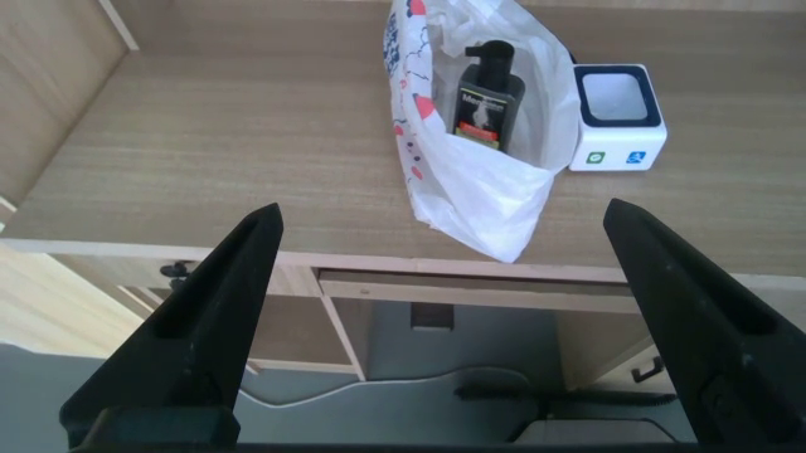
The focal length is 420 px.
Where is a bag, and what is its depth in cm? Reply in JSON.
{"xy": [480, 188], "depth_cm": 33.1}
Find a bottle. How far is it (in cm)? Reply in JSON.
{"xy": [491, 88], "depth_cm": 38.8}
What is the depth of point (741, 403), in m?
0.076
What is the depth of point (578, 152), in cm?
43.5
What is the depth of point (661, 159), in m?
0.474
